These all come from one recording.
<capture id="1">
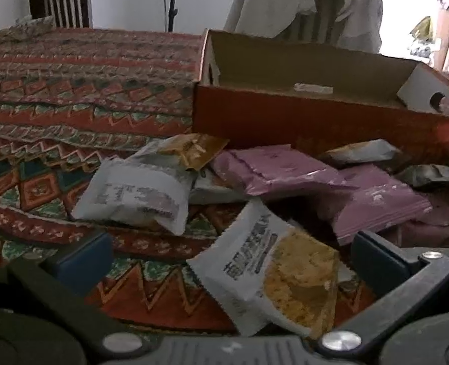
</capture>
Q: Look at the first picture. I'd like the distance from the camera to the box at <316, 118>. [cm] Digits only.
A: 30.5
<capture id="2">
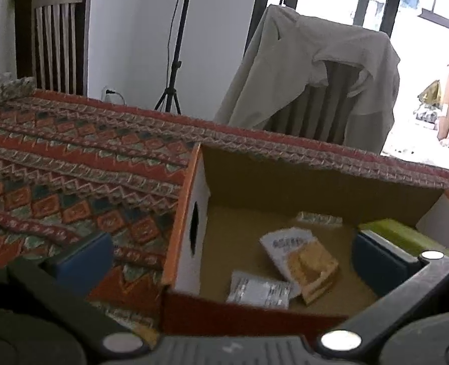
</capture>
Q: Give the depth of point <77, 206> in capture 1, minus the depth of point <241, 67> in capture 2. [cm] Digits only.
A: -98.2
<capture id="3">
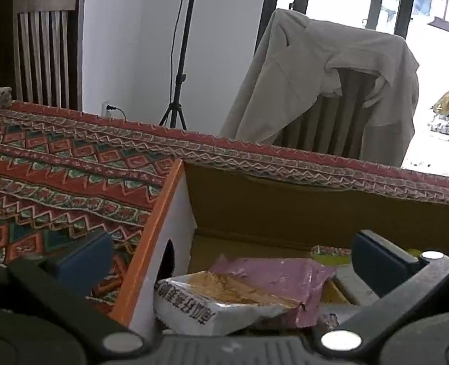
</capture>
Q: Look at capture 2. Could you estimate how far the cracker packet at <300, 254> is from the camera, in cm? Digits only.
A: 35.0
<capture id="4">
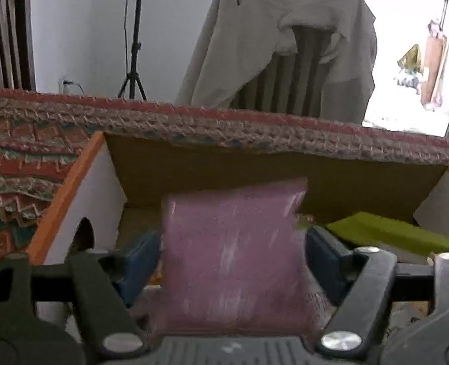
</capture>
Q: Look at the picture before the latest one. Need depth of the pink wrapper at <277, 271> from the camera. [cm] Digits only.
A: 25.9
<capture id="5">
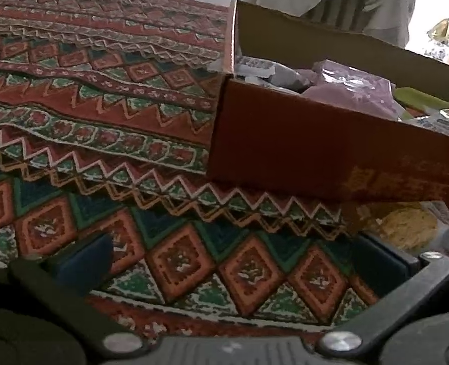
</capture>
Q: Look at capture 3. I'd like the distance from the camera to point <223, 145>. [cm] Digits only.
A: 56.0
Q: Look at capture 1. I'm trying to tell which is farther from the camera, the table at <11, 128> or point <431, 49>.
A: point <431, 49>
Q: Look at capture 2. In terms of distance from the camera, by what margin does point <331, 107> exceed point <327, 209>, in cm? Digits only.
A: 76.1
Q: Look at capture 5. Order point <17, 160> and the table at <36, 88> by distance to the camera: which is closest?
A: point <17, 160>
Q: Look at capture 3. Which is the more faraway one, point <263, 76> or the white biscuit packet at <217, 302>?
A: point <263, 76>
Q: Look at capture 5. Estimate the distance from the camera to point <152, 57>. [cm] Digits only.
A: 37.4
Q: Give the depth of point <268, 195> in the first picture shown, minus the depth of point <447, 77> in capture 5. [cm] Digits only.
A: -16.3
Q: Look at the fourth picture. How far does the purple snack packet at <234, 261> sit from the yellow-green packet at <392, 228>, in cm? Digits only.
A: 19.5
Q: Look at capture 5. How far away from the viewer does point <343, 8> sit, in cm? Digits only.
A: 109.5
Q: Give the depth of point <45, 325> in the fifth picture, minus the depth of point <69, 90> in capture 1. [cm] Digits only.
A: -37.1
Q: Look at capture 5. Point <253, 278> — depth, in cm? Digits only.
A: 18.6
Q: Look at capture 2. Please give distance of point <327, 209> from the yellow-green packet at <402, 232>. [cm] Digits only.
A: 10.7
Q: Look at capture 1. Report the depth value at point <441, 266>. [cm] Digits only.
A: 8.5
